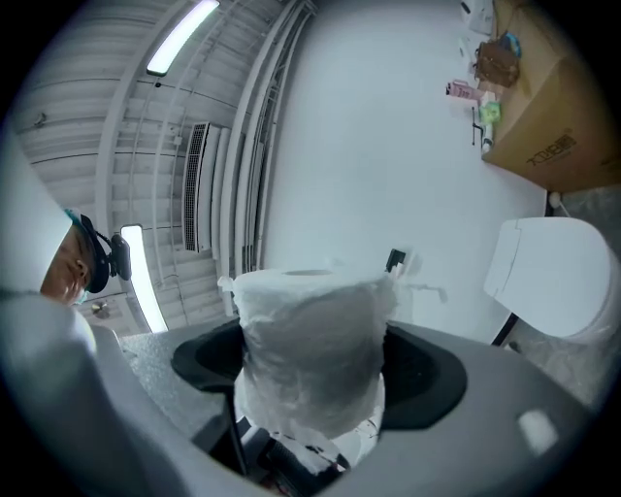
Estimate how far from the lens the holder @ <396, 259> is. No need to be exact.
Approx. 97 centimeters
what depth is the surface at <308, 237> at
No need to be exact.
Approx. 151 centimeters
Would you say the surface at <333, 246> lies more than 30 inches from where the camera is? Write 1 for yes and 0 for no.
1
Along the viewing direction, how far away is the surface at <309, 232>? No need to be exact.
Approx. 149 centimeters
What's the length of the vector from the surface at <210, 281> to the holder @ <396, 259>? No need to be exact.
Approx. 235 centimeters
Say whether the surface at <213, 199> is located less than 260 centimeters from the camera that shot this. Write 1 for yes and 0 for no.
1
